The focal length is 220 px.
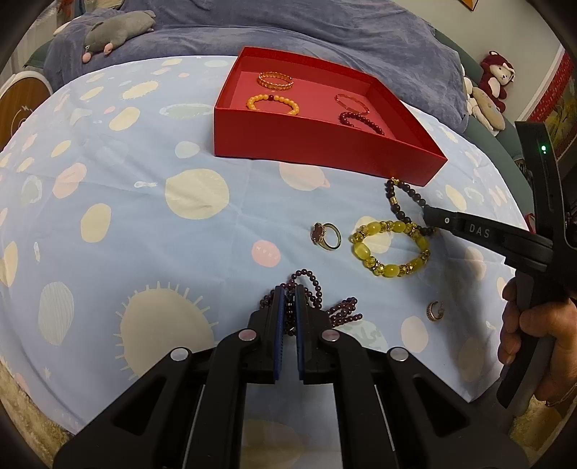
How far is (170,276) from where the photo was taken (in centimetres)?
12.3

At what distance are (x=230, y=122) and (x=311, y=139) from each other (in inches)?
2.64

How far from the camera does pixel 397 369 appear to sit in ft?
0.181

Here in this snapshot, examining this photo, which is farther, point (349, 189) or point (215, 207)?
point (349, 189)

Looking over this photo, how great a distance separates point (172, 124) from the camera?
0.631ft

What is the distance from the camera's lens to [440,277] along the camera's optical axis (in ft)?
0.560

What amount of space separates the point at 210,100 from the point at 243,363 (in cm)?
27.9

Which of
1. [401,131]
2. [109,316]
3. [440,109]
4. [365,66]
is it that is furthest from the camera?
[440,109]

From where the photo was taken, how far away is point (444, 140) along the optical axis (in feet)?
1.182

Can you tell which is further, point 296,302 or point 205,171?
point 205,171

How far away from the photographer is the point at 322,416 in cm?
9.9

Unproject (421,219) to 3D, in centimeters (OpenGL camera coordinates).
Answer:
(13.9, 1.6, -20.3)

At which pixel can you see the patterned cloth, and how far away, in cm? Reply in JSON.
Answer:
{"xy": [144, 216], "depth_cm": 13.7}

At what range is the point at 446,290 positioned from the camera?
0.165 meters

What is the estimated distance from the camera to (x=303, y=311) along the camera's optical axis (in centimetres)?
9.5

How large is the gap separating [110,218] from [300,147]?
0.546ft

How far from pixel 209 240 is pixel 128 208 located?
0.241 ft

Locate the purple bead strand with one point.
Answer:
(313, 288)

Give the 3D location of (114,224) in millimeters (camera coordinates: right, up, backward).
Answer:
(-130, 8, -128)
